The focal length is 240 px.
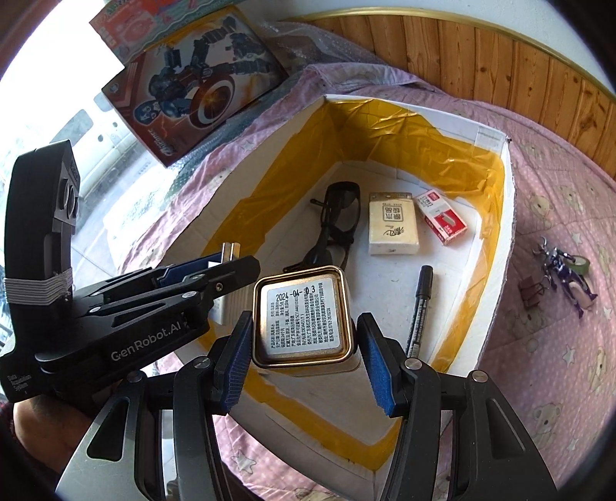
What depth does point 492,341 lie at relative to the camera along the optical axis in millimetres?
171

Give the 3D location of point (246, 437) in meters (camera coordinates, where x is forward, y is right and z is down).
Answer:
(0.183, -0.060, 0.185)

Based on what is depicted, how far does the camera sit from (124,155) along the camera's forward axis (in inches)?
115.74

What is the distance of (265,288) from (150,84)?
0.630 metres

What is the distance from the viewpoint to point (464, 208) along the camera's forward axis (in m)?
0.244

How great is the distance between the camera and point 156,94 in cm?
40.1

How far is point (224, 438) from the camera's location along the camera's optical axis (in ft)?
0.609

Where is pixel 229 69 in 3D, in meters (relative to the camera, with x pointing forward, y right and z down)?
(0.467, -0.202, -0.497)

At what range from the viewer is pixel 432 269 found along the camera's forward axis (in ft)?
0.713

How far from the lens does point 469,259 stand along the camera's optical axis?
8.51 inches

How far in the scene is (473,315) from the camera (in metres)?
0.122

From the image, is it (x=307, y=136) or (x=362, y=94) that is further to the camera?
(x=362, y=94)

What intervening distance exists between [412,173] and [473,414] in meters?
0.294

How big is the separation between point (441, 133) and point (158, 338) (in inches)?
11.39

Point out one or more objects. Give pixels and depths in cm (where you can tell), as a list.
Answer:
- tissue pack (391, 226): 23.9 cm
- black marker (422, 305): 20.2 cm
- white foam box (509, 200)
- quilt (558, 370)
- small red-and-white box (441, 218): 23.9 cm
- small tape roll (580, 262)

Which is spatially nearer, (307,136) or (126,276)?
(126,276)

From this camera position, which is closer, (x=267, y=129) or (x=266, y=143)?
(x=266, y=143)

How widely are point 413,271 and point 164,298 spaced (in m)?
0.228
